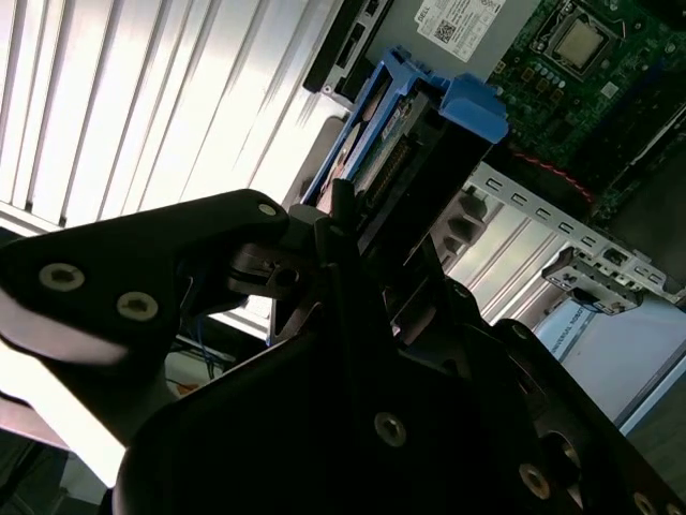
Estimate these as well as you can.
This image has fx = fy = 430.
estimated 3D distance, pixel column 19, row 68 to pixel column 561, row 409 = 54 cm
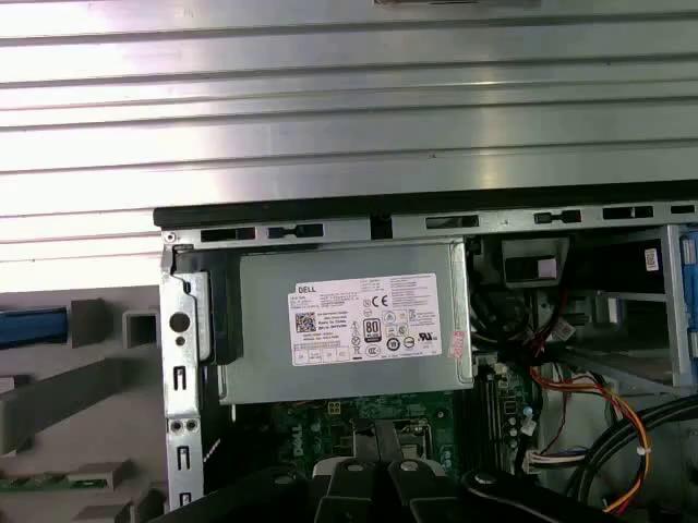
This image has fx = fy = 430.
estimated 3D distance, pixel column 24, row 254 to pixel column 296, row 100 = 28 cm
